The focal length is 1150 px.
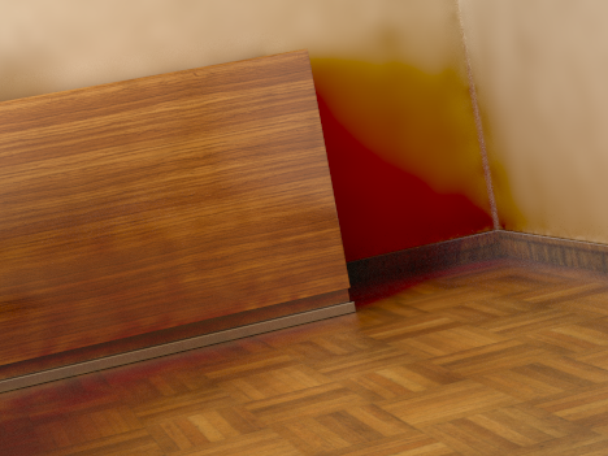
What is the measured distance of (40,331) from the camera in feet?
11.8

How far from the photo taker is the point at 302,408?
290 centimetres

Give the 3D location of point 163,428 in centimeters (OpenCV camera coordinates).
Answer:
(-36, 50, 292)

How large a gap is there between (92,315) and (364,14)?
157 centimetres

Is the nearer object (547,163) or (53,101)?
(53,101)

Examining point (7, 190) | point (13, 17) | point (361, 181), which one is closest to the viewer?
point (7, 190)

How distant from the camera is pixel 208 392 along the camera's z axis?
126 inches

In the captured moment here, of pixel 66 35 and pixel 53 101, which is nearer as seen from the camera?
pixel 53 101

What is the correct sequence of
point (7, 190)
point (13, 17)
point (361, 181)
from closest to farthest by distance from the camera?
point (7, 190), point (13, 17), point (361, 181)

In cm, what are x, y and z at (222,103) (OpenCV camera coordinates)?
(-26, -41, 373)

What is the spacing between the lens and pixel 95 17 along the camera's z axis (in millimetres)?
4011

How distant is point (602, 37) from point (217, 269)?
55.5 inches

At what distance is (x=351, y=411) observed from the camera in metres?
2.82

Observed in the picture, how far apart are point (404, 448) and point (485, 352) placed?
0.73 meters

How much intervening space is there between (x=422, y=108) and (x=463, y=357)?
152cm

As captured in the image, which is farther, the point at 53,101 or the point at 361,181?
the point at 361,181

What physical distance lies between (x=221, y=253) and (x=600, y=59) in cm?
134

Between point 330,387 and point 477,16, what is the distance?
1.86 m

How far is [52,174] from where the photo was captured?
3.57m

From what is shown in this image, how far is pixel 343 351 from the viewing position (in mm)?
3419

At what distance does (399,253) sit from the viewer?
14.6ft

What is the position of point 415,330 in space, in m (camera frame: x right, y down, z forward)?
(0.33, 0.30, 3.54)

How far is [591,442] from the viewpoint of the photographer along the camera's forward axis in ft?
7.79
